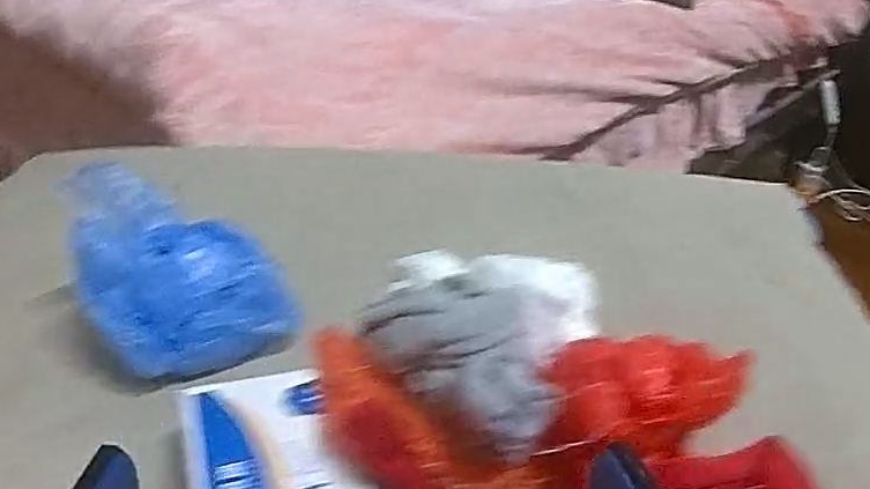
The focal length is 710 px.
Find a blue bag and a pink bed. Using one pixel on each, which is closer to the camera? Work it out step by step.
Blue bag: at (168, 284), depth ≈ 28.1 cm
Pink bed: at (422, 30), depth ≈ 74.5 cm
Compare the depths: 28.1 < 74.5
Answer: blue bag
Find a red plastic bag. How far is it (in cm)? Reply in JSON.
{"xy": [648, 395], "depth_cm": 21.7}
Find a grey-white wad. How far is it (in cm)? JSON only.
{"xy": [480, 331], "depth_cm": 23.5}
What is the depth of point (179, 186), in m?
0.459
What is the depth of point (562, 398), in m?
0.224
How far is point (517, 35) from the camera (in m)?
0.794
